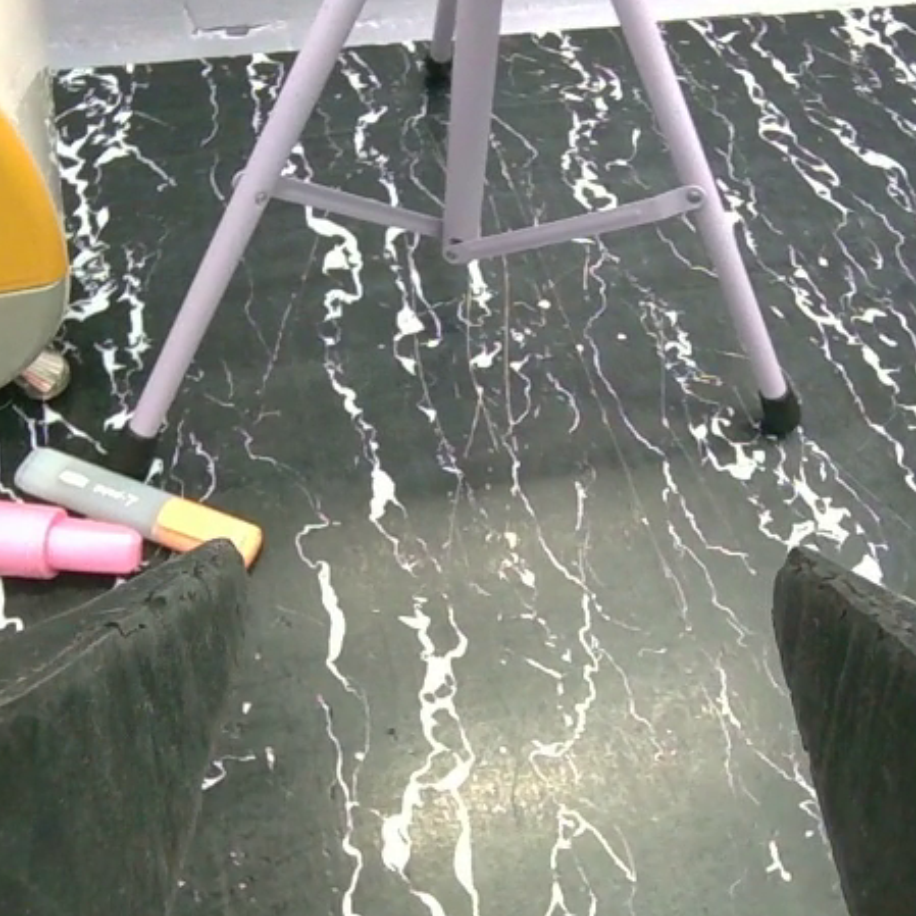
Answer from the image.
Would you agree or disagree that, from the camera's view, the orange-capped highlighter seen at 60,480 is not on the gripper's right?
agree
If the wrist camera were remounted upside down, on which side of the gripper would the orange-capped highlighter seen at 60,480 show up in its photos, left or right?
right
